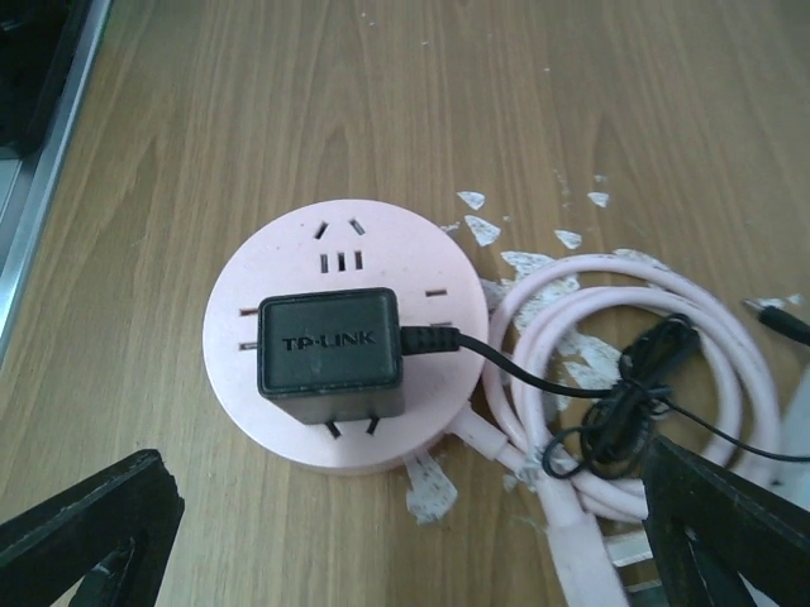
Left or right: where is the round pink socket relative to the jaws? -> left
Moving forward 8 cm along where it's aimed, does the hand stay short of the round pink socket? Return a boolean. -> true
